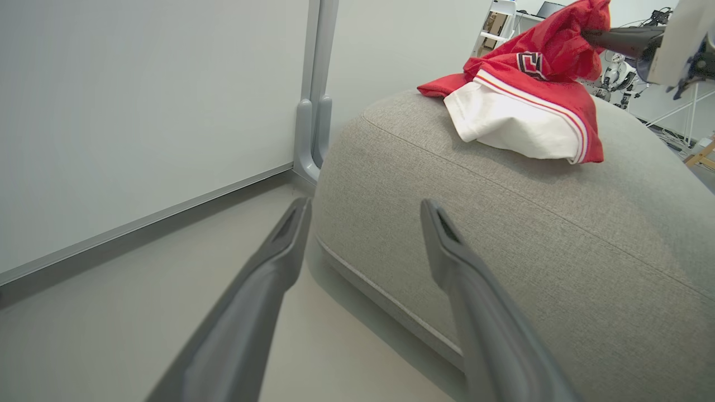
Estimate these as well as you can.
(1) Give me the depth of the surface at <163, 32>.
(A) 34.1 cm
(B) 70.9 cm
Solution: A
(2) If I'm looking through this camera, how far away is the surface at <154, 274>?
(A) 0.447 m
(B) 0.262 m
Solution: A
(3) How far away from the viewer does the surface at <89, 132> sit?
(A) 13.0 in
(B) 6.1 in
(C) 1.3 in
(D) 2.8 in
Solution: A
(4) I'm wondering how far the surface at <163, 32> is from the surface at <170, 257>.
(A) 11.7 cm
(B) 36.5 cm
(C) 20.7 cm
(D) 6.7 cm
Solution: B
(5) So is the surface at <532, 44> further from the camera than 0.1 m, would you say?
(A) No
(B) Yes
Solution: B
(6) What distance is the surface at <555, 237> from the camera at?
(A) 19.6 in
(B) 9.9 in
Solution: B
